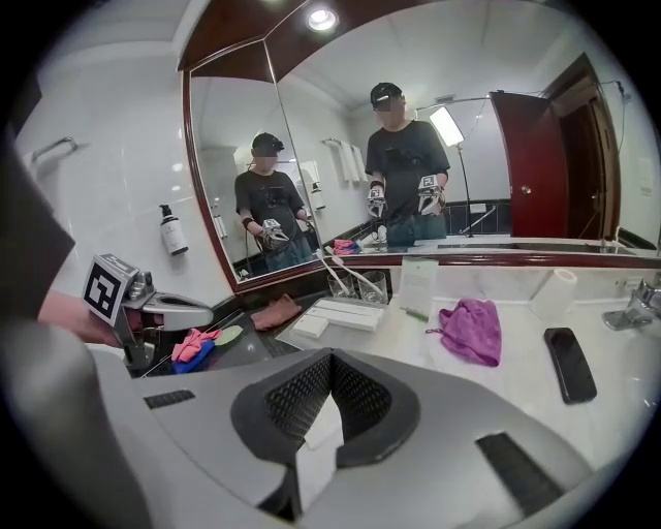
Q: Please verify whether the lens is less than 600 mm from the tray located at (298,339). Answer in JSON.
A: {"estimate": true}
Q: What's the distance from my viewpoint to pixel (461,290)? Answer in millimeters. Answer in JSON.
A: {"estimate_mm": 339}
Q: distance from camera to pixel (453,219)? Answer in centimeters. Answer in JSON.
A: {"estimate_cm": 184.4}
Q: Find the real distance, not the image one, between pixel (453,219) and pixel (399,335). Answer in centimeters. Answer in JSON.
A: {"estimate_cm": 236.2}
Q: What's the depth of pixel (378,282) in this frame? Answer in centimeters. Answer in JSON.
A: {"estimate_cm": 42.8}
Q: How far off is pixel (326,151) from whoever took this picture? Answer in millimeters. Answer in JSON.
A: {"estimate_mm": 1071}
